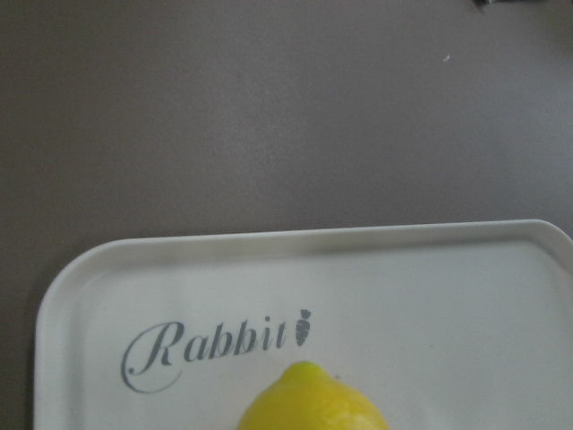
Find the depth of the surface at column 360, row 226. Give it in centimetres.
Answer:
23.7 centimetres
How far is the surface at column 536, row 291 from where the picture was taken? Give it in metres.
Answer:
0.260 metres
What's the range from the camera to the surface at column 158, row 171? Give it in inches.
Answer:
8.3 inches
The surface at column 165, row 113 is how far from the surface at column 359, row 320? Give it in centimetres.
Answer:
15.0 centimetres
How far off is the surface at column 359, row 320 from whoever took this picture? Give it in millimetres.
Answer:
215 millimetres
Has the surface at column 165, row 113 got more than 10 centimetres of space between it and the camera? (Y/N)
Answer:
Y
